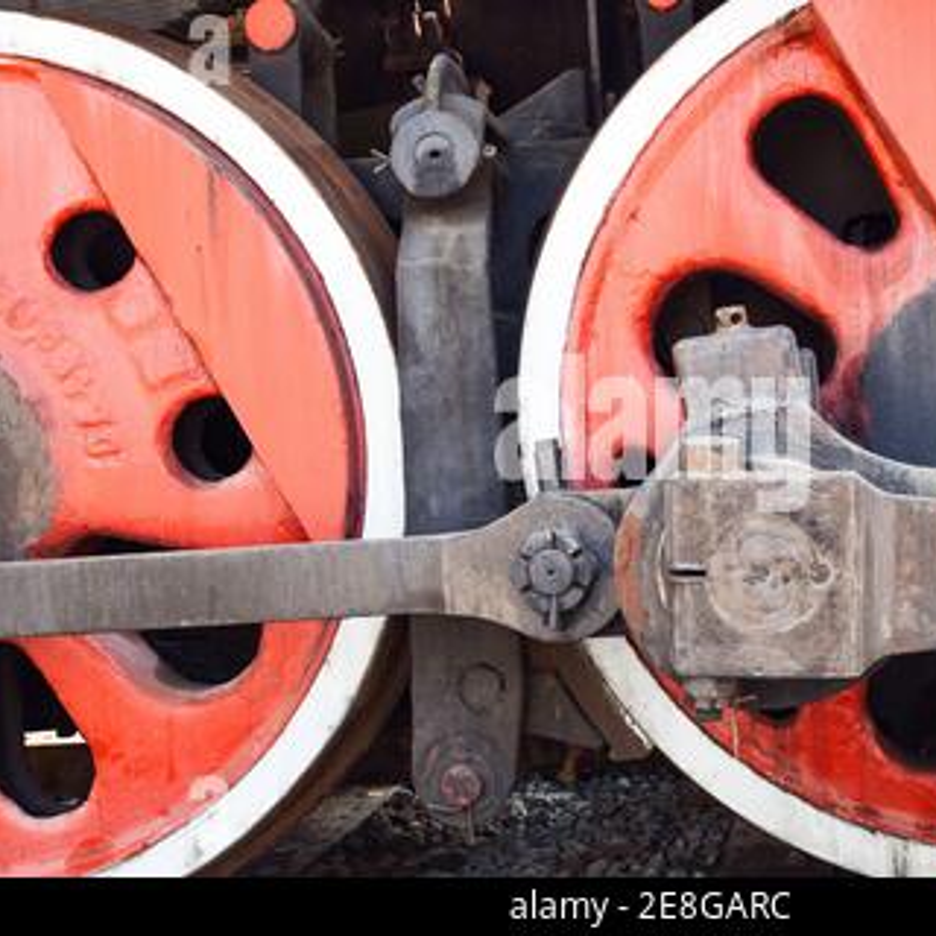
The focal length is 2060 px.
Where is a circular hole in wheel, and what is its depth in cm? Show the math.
Position in the image: (92, 253)
Endpoints: (51, 250), (133, 253)
Size in pixels = √((133 - 51)² + (253 - 250)²) = 82 px
Physical size ≈ 13.7 cm
Depth = focal length × physical size / size in pixels = 2060 × 13.7 / 82 = 344.2 cm
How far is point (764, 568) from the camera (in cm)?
269.0
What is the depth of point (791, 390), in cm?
283.7
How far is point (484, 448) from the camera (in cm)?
318.4
